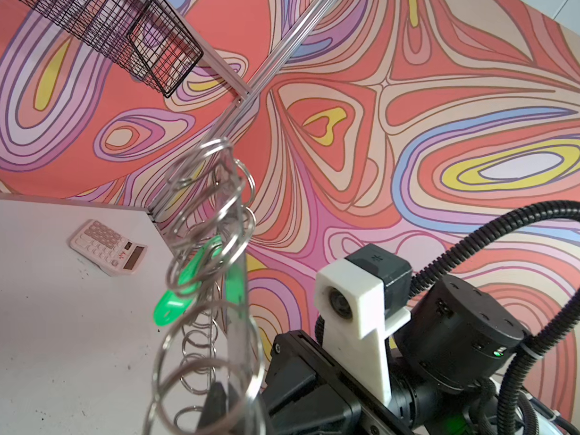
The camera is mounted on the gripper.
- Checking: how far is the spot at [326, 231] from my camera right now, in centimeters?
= 82.5
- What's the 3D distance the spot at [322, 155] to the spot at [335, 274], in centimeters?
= 67.9
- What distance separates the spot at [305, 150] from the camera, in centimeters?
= 85.1
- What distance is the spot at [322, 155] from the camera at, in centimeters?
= 83.8
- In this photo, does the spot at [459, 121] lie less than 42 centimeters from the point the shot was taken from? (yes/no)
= no
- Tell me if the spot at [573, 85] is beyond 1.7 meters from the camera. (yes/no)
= no
